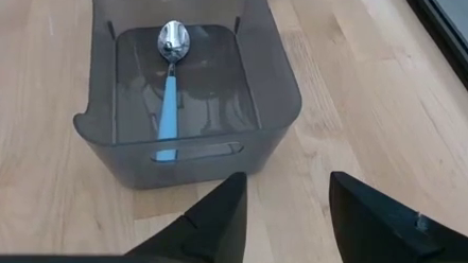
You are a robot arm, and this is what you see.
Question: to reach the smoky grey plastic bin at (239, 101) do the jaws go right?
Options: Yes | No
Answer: No

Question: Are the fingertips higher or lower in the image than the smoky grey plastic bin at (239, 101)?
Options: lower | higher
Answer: lower

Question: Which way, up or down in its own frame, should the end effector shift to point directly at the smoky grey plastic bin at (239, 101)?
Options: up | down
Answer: down

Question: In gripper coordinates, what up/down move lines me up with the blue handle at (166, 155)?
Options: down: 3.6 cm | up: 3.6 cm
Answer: down: 3.6 cm

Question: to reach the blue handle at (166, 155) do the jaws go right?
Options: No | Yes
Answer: No

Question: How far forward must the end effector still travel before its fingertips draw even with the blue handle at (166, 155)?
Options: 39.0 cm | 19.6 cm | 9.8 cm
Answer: 9.8 cm

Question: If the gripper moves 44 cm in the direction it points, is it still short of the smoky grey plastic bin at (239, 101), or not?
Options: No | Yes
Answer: No

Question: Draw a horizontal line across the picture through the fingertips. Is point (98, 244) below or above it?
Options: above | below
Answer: below

